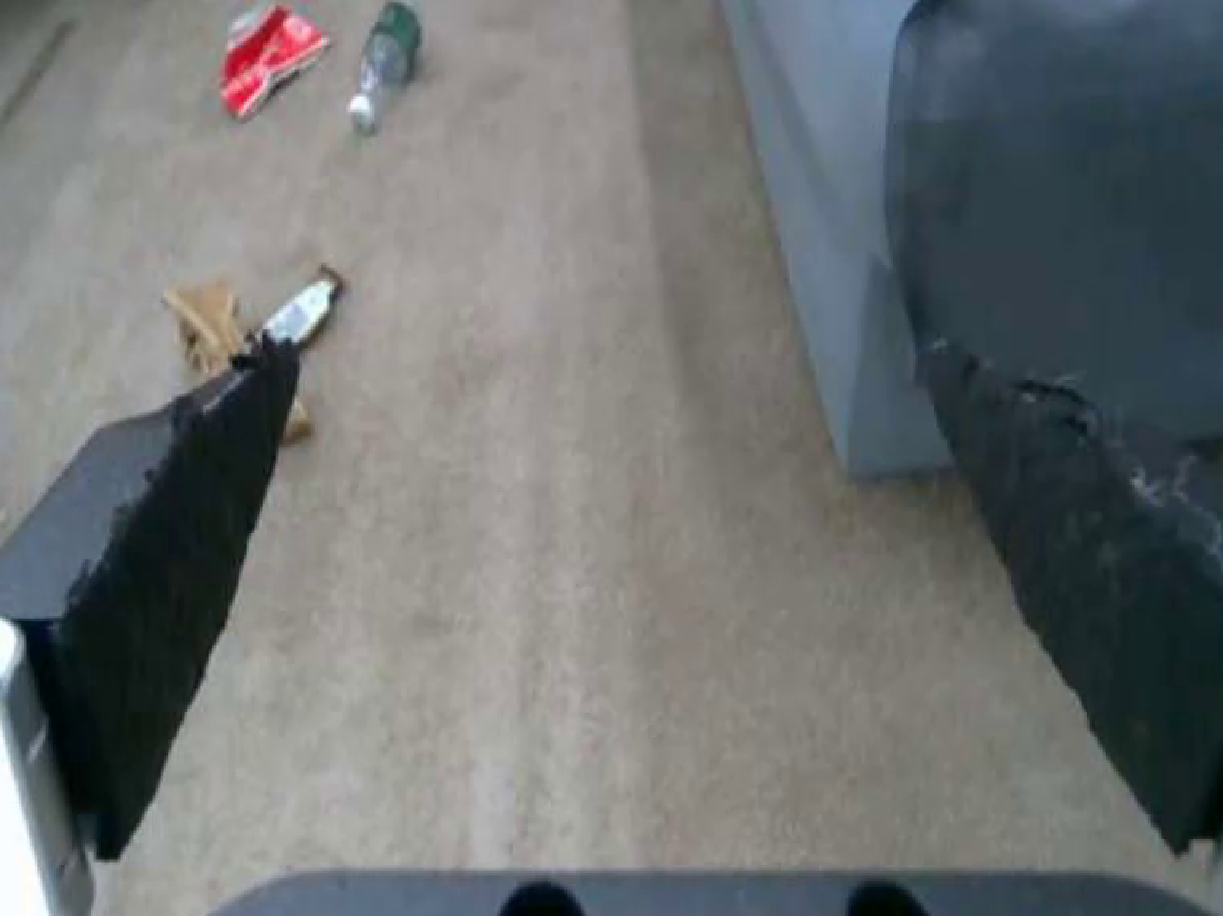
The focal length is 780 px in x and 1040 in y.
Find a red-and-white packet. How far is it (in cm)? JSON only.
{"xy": [272, 45], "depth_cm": 111.2}
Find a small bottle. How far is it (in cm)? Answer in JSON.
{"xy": [388, 61], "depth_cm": 99.6}
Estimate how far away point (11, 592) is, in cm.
7.1
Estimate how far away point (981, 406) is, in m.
0.109
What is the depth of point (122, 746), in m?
0.075
